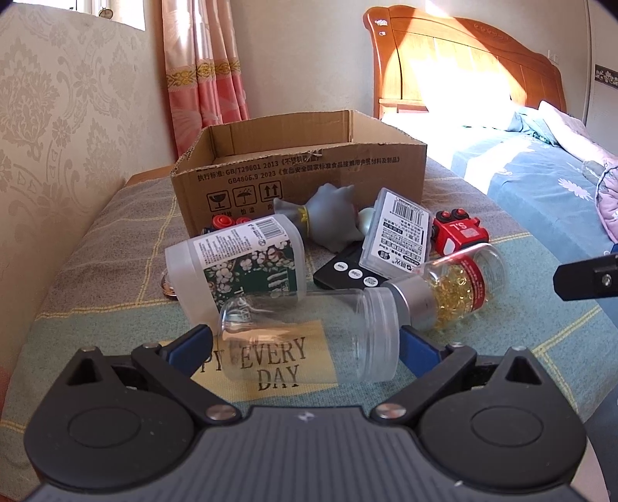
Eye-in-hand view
the black remote located at (344, 270) to the white floral container located at (240, 263) dist (meters) = 0.089
depth separation the white floral container located at (240, 263) to the point at (516, 133) (meters) = 0.979
the point at (487, 121) vs the black remote located at (344, 270) nearer = black remote located at (344, 270)
depth reading for the open cardboard box located at (301, 170) (meters) = 0.247
the capsule bottle located at (452, 286) distance from lens (meters) = 0.157
